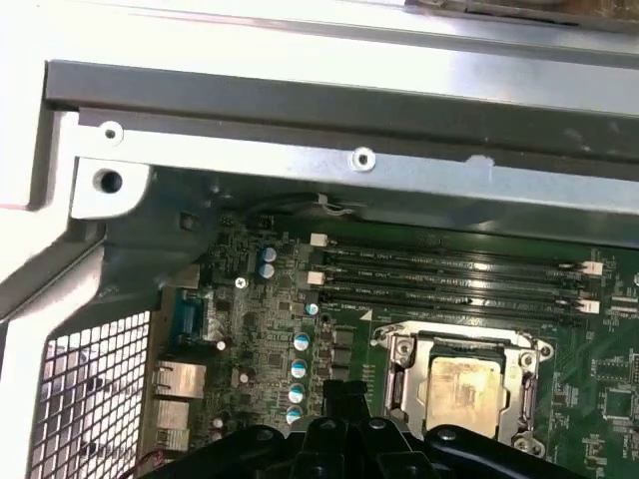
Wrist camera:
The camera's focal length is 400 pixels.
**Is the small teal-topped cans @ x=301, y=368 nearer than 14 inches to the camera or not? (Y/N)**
Y.

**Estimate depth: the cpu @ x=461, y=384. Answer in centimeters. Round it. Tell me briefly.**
The depth of the cpu @ x=461, y=384 is 22 centimeters.

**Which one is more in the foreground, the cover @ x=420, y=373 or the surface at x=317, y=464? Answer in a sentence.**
Out of the cover @ x=420, y=373 and the surface at x=317, y=464, closest to the camera is the surface at x=317, y=464.

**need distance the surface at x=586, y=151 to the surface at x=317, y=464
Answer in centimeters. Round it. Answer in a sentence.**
Between the surface at x=586, y=151 and the surface at x=317, y=464, the distance is 9 centimeters.

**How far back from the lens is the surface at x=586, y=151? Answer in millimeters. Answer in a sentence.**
In camera coordinates, the surface at x=586, y=151 has a depth of 76 millimeters.

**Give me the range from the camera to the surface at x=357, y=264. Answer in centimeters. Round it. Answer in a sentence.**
The range from the camera to the surface at x=357, y=264 is 22 centimeters.

